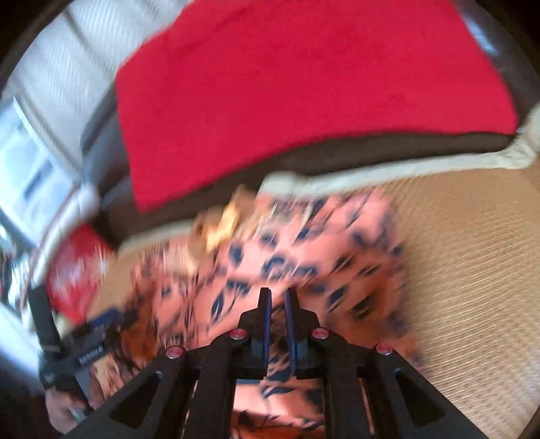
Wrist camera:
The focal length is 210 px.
1. Need depth of the spot at pixel (333, 321) from the camera.
A) 5.9 inches
B) 3.6 inches
A
2. closer to camera: the spot at pixel (248, 252) or the spot at pixel (289, 151)?
A) the spot at pixel (248, 252)
B) the spot at pixel (289, 151)
A
3. need distance the spot at pixel (270, 82) to the spot at pixel (333, 321)
A) 13.4 inches
B) 4.6 inches
C) 7.9 inches
D) 2.7 inches
A
